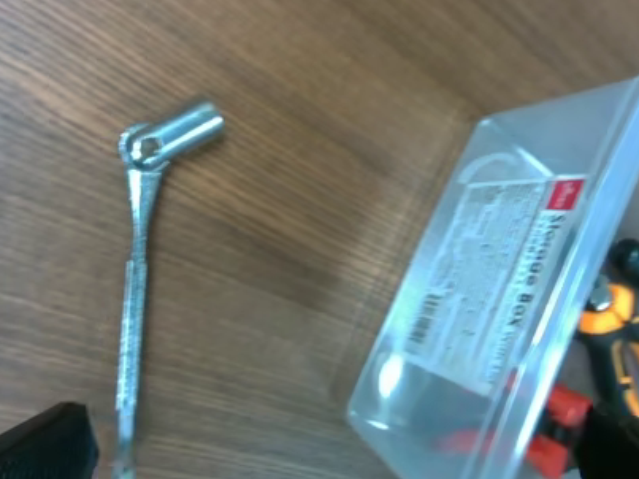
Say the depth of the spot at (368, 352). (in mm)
Approx. 235 millimeters
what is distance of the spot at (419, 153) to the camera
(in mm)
Approx. 238 millimeters
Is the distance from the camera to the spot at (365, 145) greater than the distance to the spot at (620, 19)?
No
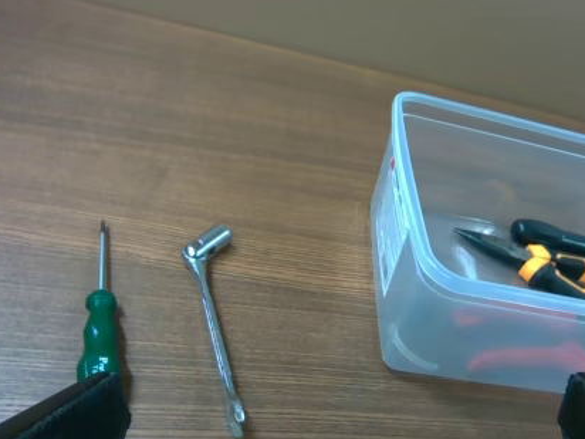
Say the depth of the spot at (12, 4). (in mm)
Approx. 535 millimeters
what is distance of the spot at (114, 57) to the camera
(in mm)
Approx. 492 millimeters
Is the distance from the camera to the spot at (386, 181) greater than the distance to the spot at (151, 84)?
No
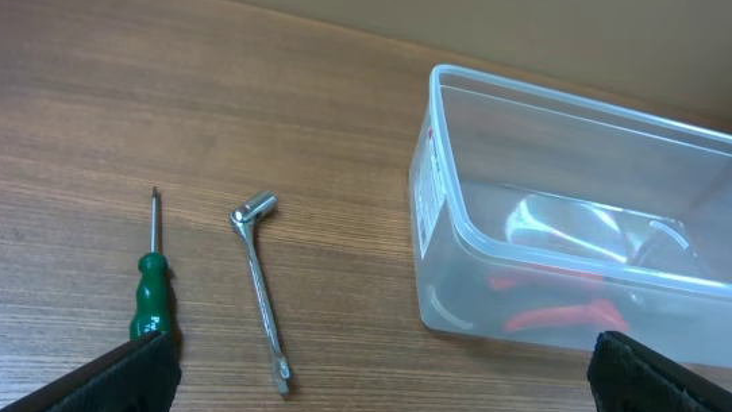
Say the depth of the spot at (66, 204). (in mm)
Approx. 289 millimeters
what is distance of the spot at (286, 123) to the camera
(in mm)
Approx. 403 millimeters
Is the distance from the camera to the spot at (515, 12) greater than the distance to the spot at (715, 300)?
Yes
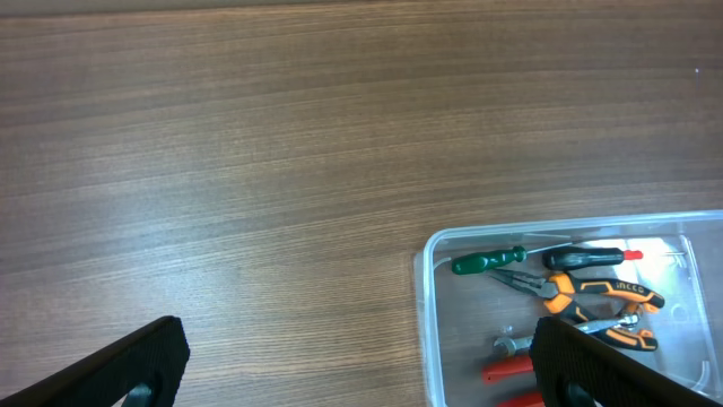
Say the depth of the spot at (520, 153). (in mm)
Approx. 384 millimeters
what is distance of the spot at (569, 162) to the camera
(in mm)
Approx. 385 millimeters
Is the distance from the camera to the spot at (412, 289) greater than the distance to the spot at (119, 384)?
Yes
